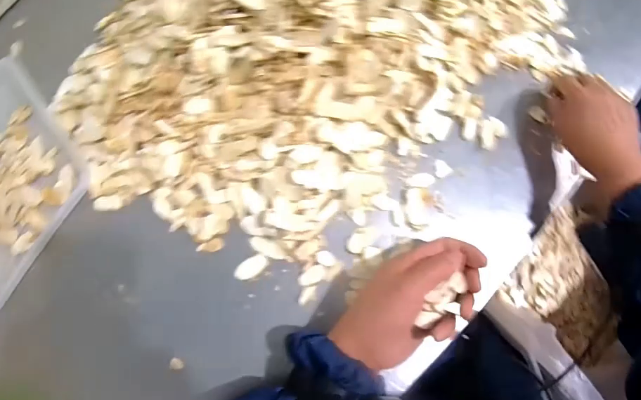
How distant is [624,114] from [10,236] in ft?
2.176

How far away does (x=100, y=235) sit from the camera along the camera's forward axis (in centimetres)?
40.4

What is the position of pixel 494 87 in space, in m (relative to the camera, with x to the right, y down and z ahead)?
(0.193, -0.131, 0.453)

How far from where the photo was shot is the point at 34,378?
36.1 centimetres

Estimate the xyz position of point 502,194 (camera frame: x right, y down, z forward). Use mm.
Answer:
(186, -7, 419)

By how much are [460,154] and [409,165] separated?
0.057 m

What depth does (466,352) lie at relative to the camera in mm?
419

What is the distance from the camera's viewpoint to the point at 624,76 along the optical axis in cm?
46.4

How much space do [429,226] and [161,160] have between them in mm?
273

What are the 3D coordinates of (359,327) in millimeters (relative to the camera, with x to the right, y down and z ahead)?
(29, 100, 328)

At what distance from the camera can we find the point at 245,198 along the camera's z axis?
0.410 meters

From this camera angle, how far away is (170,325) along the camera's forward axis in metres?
0.385

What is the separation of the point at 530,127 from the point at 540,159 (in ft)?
0.126

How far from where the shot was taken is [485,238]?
0.405 metres

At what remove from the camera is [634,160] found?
1.089 feet

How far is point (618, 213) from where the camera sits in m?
0.323
